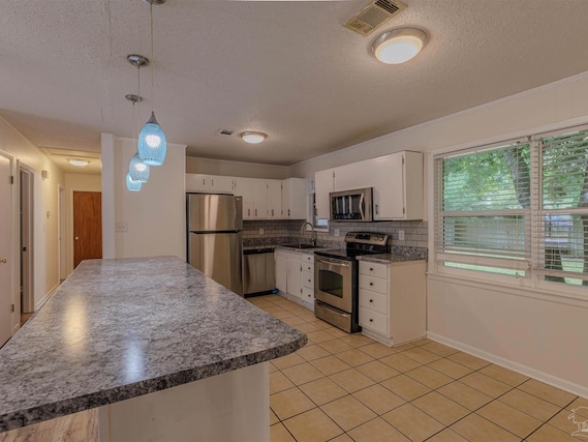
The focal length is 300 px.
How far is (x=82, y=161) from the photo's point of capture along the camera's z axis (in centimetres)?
543

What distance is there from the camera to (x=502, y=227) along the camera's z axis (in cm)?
271

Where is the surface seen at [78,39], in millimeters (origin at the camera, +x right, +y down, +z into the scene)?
(-1271, -1064, 1784)

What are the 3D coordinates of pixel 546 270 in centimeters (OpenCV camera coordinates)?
(201, 40, 240)

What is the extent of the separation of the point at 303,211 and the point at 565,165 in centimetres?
367

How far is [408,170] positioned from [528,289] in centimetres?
150

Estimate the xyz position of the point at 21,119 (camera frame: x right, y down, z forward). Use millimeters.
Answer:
(-2858, -1061, 3179)

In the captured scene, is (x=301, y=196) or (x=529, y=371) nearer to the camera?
(x=529, y=371)

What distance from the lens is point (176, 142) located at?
411 centimetres

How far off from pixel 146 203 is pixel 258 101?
7.38 ft

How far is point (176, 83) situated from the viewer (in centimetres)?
234

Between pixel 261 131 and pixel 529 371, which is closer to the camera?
pixel 529 371

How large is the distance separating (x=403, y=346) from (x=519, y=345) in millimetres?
990

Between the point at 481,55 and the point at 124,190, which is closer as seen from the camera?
the point at 481,55

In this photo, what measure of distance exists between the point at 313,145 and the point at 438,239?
2119mm

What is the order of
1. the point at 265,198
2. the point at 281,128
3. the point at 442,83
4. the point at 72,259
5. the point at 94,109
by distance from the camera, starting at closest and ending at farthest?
the point at 442,83 < the point at 94,109 < the point at 281,128 < the point at 265,198 < the point at 72,259

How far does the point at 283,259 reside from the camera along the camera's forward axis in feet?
16.4

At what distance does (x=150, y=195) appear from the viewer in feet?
13.3

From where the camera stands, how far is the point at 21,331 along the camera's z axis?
1.09 metres

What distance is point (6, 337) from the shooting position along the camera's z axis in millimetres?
3320

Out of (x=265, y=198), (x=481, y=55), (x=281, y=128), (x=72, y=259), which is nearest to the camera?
(x=481, y=55)

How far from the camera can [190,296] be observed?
1561 millimetres

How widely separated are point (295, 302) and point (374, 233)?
1715 mm
